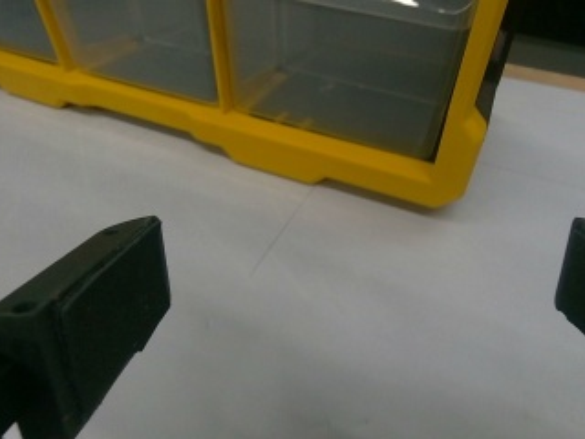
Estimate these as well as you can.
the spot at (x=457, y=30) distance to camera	14.6 centimeters.
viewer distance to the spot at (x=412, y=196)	19.1 centimeters.
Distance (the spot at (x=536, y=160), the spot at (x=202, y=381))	23.2 centimeters.
